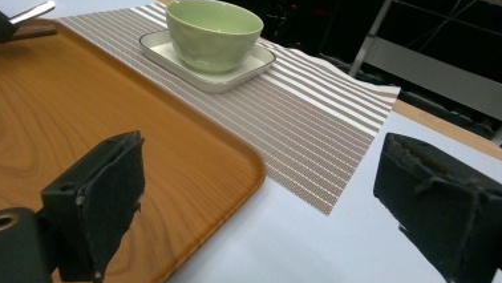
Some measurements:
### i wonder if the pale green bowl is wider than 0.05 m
Yes.

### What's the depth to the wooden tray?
Around 0.275 m.

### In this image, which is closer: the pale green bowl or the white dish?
The white dish.

